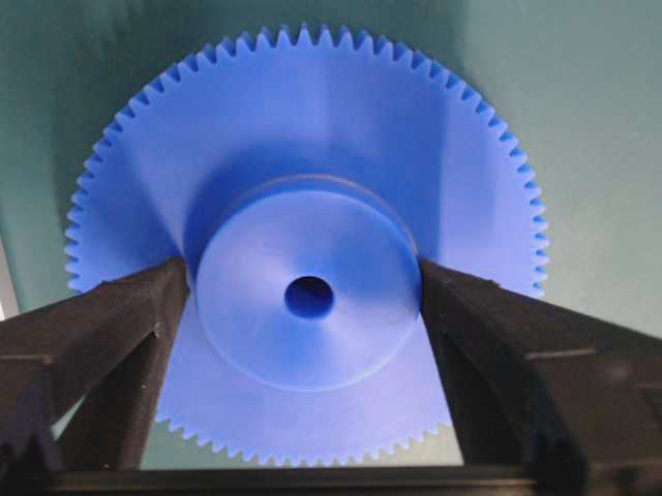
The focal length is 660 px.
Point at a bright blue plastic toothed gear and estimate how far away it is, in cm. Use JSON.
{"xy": [311, 155], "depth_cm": 16.0}
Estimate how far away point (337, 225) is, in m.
0.16
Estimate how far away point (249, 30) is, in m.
0.16
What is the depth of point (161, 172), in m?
0.16
